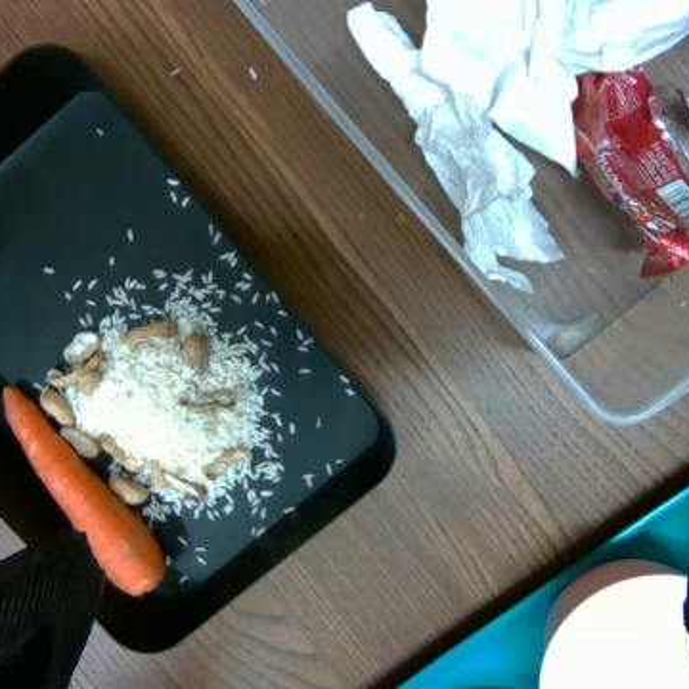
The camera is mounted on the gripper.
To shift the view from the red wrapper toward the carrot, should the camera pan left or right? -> left
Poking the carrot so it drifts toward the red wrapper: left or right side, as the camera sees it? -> left
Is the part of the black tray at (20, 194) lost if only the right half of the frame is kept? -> yes
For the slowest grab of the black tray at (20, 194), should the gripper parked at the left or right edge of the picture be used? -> right
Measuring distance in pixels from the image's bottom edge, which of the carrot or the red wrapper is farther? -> the red wrapper
